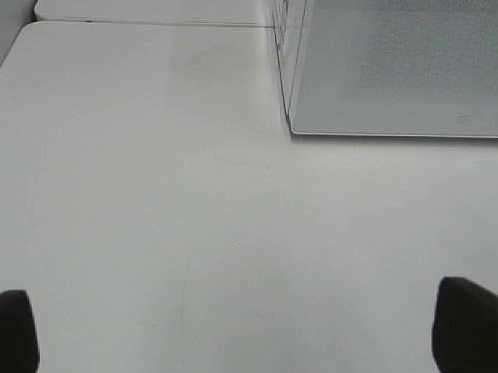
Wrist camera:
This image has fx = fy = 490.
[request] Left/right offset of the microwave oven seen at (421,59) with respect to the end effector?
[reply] 7.2 in to the right
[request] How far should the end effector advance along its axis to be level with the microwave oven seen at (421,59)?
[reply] 14.5 in
